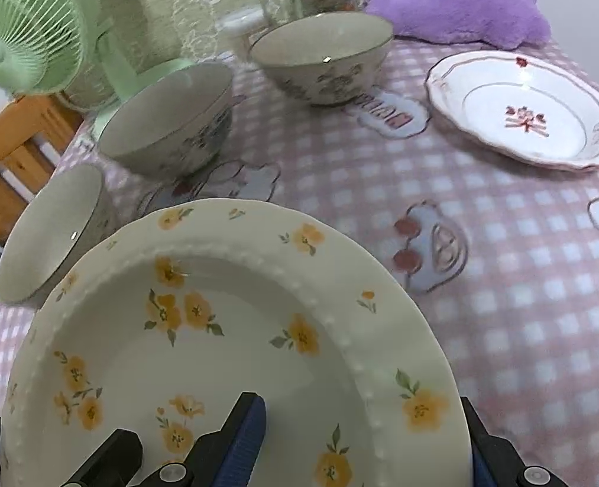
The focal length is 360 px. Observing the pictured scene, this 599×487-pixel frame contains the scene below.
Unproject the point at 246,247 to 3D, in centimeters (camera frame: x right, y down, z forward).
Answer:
(-1.8, 0.1, 12.7)

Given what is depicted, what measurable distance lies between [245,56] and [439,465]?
0.45 metres

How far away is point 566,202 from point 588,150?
2.28 inches

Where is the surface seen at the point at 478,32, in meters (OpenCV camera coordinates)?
(0.195, -0.264, 0.345)

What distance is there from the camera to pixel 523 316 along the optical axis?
0.575ft

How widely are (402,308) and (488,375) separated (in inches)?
4.19

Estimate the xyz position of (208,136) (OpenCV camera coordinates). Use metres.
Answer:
(-0.071, -0.083, 0.266)

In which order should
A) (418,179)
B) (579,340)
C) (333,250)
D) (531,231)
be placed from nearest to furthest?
(333,250), (579,340), (531,231), (418,179)

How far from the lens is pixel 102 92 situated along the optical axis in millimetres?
527

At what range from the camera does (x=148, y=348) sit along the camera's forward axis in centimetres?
14.4

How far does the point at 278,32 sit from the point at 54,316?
0.31m

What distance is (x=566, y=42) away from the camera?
403 mm

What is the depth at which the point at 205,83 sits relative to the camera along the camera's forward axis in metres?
0.30

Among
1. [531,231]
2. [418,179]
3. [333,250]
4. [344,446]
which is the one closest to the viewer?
[344,446]

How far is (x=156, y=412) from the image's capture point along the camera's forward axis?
13.0 centimetres

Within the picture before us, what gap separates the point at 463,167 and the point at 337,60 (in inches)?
4.83

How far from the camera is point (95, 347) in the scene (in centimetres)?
14.4

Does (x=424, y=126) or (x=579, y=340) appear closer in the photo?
(x=579, y=340)

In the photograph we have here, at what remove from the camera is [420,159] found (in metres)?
0.26

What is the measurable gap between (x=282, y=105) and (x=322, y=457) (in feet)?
1.06

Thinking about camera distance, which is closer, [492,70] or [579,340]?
[579,340]

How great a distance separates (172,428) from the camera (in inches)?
4.93

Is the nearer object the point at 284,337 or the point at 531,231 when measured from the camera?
the point at 284,337
